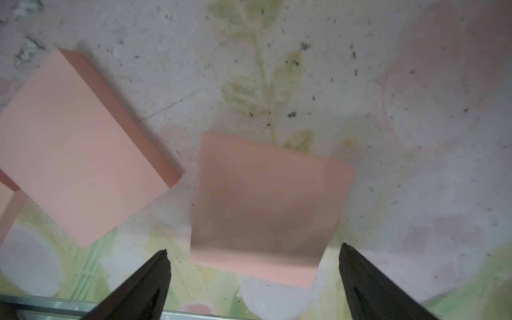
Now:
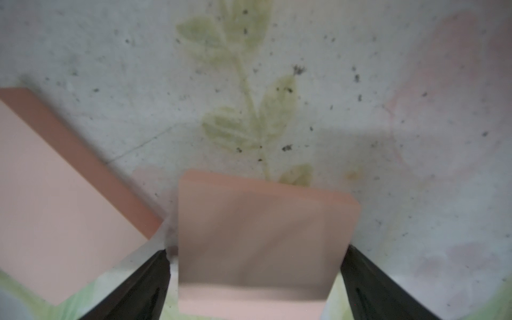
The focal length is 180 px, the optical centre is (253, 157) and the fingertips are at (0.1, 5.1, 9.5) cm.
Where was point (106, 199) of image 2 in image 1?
[137, 149]
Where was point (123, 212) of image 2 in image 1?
[150, 162]
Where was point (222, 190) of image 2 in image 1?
[235, 147]
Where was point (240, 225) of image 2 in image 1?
[248, 180]
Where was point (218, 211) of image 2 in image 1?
[230, 166]
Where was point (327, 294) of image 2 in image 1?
[320, 258]
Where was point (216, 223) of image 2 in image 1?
[228, 177]
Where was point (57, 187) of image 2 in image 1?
[98, 136]
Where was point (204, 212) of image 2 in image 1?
[218, 166]
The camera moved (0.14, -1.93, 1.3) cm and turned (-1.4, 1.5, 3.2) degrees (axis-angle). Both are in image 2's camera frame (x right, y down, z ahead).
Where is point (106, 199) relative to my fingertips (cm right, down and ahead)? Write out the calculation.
In image 1: (137, 149)
Lens distortion: small
Corrected for the turn = (137, 149) rotated by (1.4, -1.5, -3.2) degrees = (130, 151)
Shift in y = 151 − 199 = -48 px
Pixels from centre = 151 − 157 = -6 px
Depth = (focal length × move down − pixels from centre × move ahead) / shift = (180 × (-1.93) − (-6) × 1.3) / (-48) = (-347.4 − (-7.8)) / (-48) = -339.6 / (-48) = 7.1 cm
Right of the camera ≈ -5.8 cm
Down from the camera ≈ 1.5 cm
From the fingertips = (right, down, depth) − fingertips = (-5.8, 1.5, 7.1) − (0.1, 5.1, 9.5) = (-5.9, -3.6, -2.4) cm
Between the fingers? no
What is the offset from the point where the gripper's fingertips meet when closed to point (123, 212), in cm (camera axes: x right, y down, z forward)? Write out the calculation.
In image 1: (150, 162)
Lens distortion: small
Corrected for the turn = (150, 162) rotated by (1.4, -1.5, -3.2) degrees = (144, 164)
Shift in y = 164 − 212 = -48 px
Pixels from centre = 164 − 157 = 7 px
Depth = (focal length × move down − pixels from centre × move ahead) / shift = (180 × (-1.93) − 7 × 1.3) / (-48) = (-347.4 − 9.1) / (-48) = -356.5 / (-48) = 7.4 cm
Right of the camera ≈ -5.4 cm
Down from the camera ≈ 2.1 cm
From the fingertips = (right, down, depth) − fingertips = (-5.4, 2.1, 7.4) − (0.1, 5.1, 9.5) = (-5.5, -3.0, -2.1) cm
Between the fingers? no
